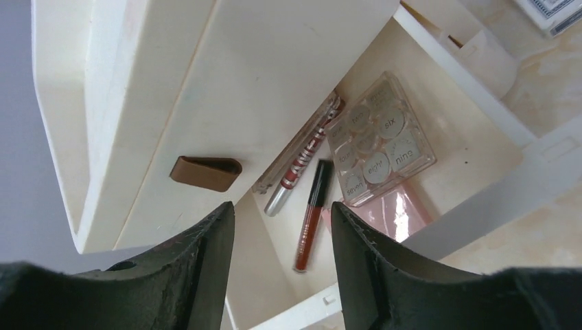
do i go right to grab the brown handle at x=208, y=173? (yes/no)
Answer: no
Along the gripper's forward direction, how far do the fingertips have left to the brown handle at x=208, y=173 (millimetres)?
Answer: Roughly 25 millimetres ahead of the tips.
